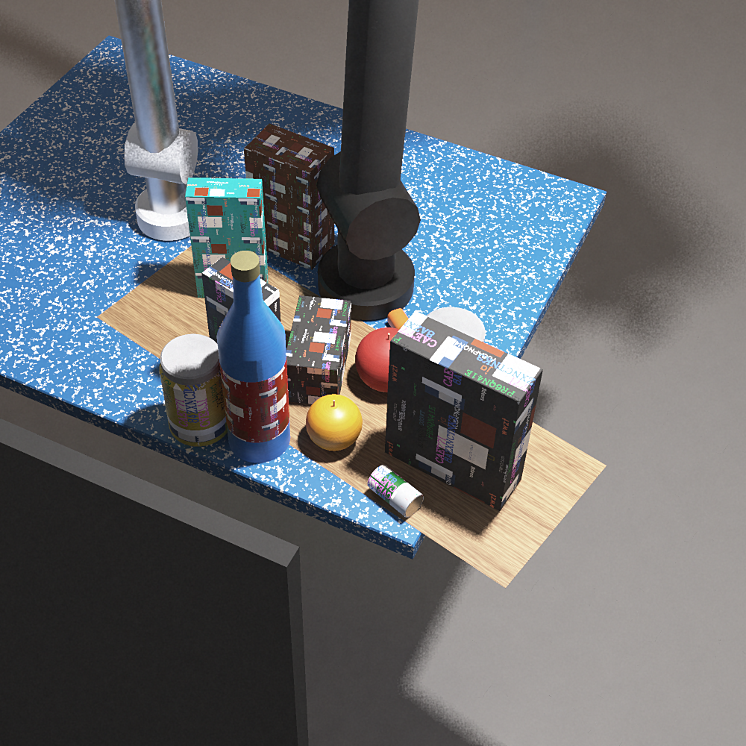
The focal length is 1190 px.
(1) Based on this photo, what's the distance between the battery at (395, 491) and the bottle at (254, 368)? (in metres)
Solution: About 0.22m.
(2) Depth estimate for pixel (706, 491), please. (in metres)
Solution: About 2.36m.
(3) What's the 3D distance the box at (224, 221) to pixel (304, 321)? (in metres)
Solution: About 0.17m.
